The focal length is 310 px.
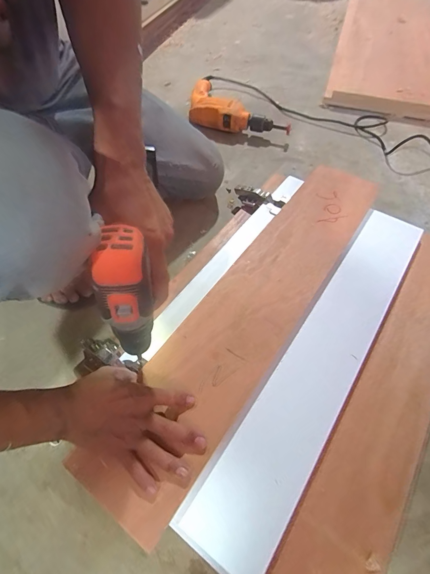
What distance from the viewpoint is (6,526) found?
0.371 meters

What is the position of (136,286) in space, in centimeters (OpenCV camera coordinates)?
(-6.9, -0.1, 27.5)

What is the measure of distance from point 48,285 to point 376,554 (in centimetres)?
43.3

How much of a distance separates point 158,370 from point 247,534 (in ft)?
0.691

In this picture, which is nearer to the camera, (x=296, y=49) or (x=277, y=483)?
(x=277, y=483)

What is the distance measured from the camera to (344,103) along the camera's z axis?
0.921m

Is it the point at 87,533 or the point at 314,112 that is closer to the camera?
the point at 87,533

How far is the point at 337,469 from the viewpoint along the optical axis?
1.277 ft

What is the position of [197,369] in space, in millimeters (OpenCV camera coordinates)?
(-23, 112, 422)

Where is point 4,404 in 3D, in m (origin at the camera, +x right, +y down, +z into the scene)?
(-0.193, 0.108, 0.285)

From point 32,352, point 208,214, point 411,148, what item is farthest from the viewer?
point 411,148

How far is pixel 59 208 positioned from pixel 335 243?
18.58 inches

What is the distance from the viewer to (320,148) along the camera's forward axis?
2.720 feet

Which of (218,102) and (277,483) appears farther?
(218,102)

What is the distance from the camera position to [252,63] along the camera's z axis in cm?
116.9

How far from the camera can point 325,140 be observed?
0.856 m

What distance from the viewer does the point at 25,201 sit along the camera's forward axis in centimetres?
18.1

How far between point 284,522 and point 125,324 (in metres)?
0.281

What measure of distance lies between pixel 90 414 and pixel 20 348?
23.6 centimetres

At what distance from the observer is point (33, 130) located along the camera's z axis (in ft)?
0.642

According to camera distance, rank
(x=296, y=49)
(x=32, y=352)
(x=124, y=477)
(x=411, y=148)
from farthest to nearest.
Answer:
(x=296, y=49), (x=411, y=148), (x=32, y=352), (x=124, y=477)

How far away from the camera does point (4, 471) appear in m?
0.404

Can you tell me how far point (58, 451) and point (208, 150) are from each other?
55.6 centimetres
